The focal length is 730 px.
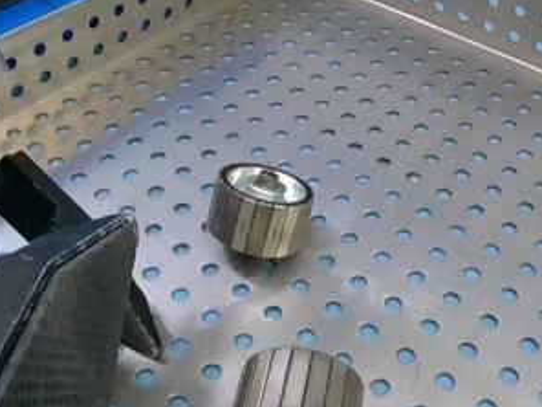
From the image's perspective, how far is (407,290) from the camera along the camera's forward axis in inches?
9.90

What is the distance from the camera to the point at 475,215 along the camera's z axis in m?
0.275

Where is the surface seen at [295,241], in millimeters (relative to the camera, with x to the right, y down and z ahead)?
(9, 13, 254)

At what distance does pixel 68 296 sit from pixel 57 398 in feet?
0.035

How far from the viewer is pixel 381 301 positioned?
0.249 meters

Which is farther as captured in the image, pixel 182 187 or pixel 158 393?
pixel 182 187

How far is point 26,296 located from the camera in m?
0.074

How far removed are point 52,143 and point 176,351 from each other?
11.9 centimetres

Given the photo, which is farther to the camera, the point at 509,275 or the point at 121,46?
the point at 121,46

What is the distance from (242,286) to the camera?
0.839ft

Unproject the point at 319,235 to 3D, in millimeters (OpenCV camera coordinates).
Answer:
(19, 12, 270)

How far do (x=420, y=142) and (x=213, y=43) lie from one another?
0.124m

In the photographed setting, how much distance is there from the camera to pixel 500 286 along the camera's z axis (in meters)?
0.252

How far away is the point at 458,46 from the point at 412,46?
23 mm

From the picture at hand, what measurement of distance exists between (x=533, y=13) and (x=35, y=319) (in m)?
0.318

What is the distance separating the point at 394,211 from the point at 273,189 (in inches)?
2.09

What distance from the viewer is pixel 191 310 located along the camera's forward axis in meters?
0.248

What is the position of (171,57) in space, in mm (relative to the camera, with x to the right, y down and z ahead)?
(-49, -72, 355)

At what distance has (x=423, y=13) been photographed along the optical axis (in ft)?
1.222

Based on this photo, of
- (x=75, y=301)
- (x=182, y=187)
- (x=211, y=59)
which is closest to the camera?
(x=75, y=301)

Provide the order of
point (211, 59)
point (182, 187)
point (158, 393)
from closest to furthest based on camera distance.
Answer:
1. point (158, 393)
2. point (182, 187)
3. point (211, 59)

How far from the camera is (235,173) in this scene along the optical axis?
258mm

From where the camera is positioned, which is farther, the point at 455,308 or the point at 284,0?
the point at 284,0
